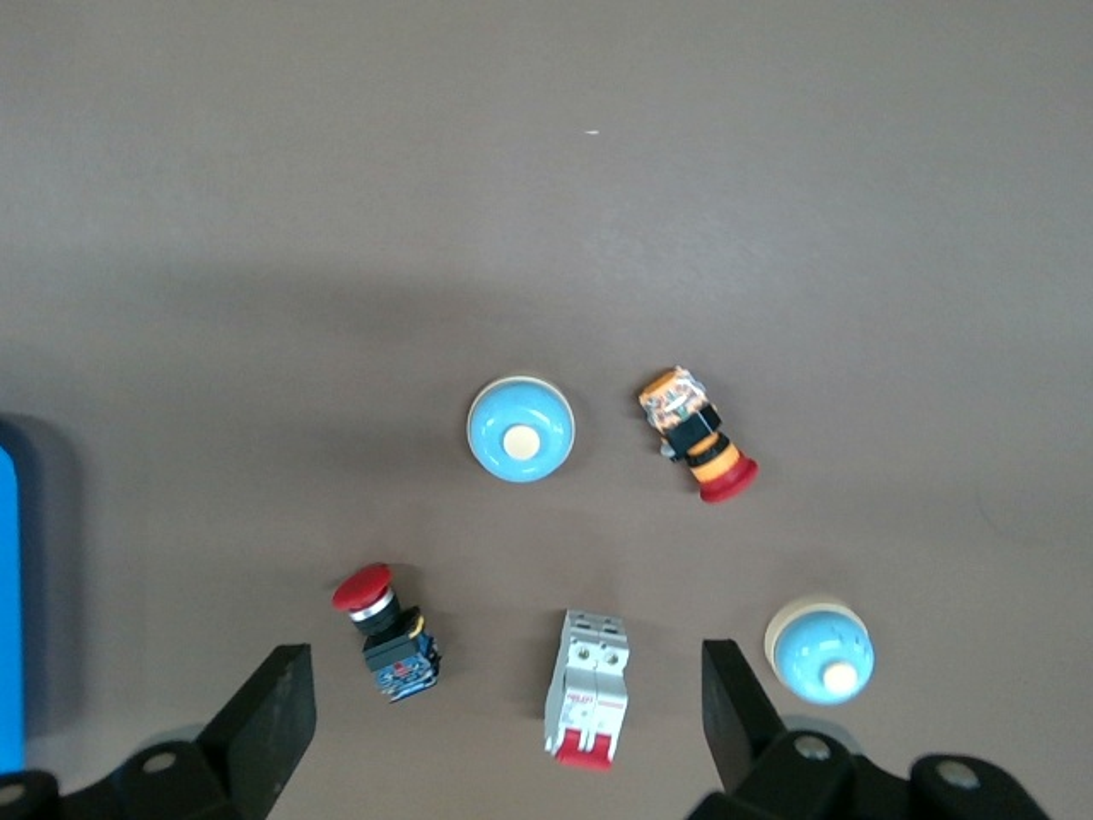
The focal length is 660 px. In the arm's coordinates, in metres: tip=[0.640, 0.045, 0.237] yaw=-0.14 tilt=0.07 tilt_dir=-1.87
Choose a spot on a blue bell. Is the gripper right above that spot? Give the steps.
Blue bell: at (521, 426)
Going straight down, the gripper lands at: (530, 454)
Gap right in the image ≈ -0.004 m
Gap up in the image ≈ 0.016 m
Image right, in the arm's axes = (cos(yaw), sin(yaw)) = (cos(-0.14), sin(-0.14)) = (0.990, -0.140)
Image up, in the arm's axes = (-sin(yaw), cos(yaw)) = (0.140, 0.990)
Move = gap right × image right + gap up × image up = -0.004 × (0.990, -0.140) + 0.016 × (0.140, 0.990) = (-0.002, 0.016) m
Goal = tip + move = (0.640, 0.045) + (-0.002, 0.016) = (0.638, 0.061) m
Distance to move = √((-0.002)² + 0.016²) = 0.016 m
Lined up (within 0.02 m)? 0.016 < 0.02, so yes
